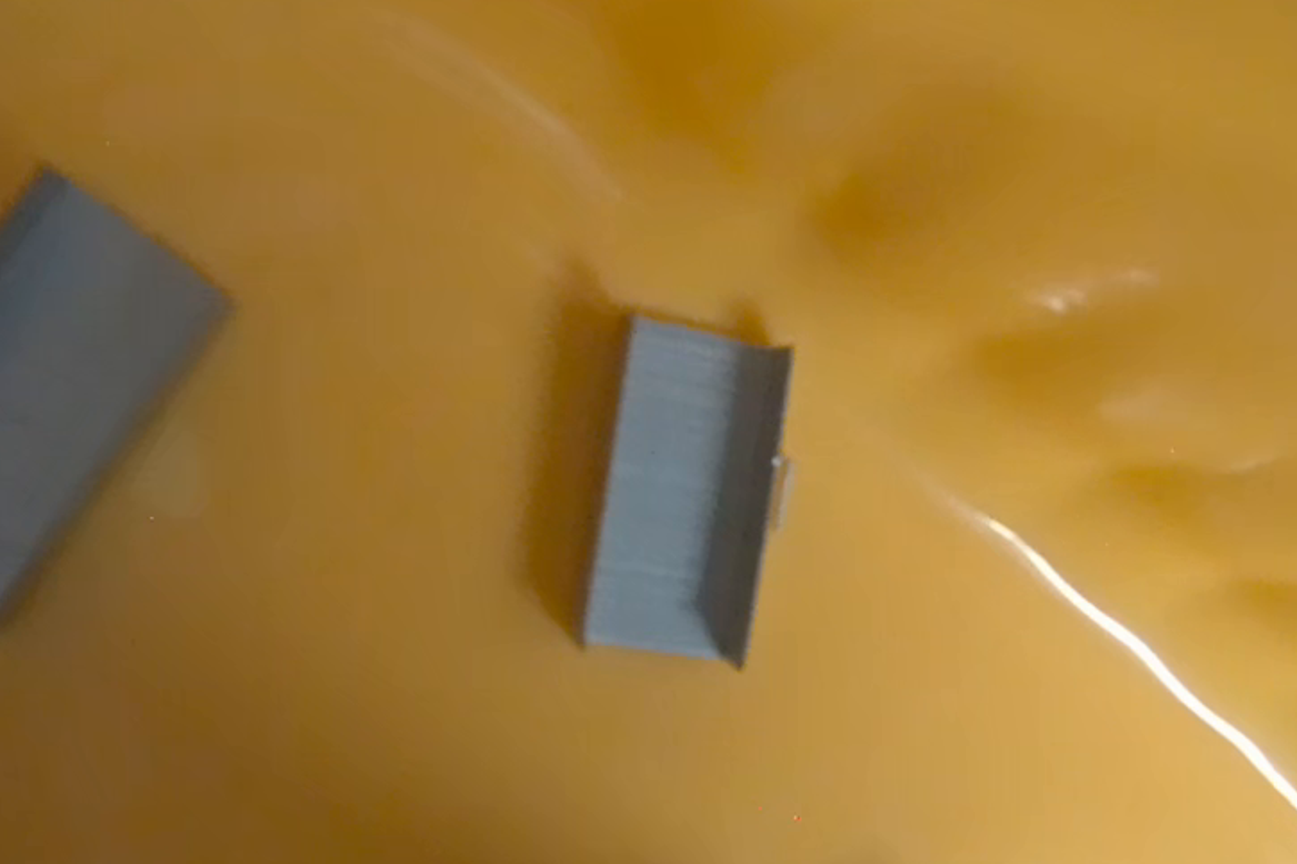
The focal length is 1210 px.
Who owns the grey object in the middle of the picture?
The photo can't tell me who owns it.
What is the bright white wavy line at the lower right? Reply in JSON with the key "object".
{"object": "reflection of light on the shiny surface"}
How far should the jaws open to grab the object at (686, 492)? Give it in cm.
1.4
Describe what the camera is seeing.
The view shows a shiny orange-yellow surface with soft shadows and a bright, wavy streak of light at the lower right. A grey angular piece with a raised side sits near the middle, and another grey piece is cut off by the left edge. The picture is somewhat blurry.
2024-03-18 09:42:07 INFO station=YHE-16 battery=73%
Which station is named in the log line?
The station in the log line is YHE-16.
